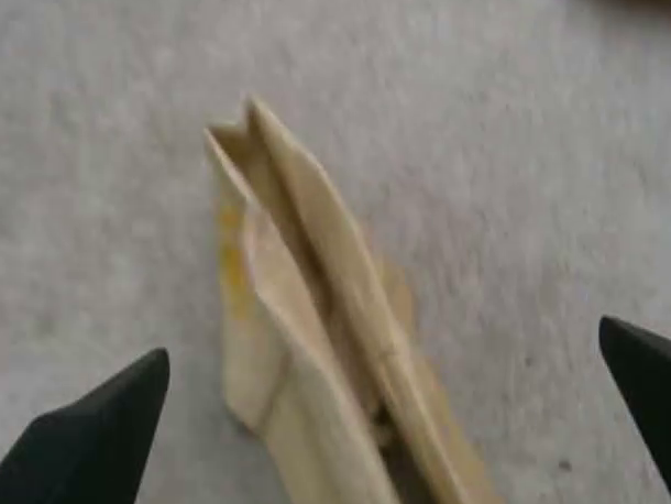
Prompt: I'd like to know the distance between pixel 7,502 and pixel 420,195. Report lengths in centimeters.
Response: 21.1 cm

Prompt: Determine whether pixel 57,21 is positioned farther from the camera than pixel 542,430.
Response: yes

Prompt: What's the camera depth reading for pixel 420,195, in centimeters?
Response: 26.2 cm

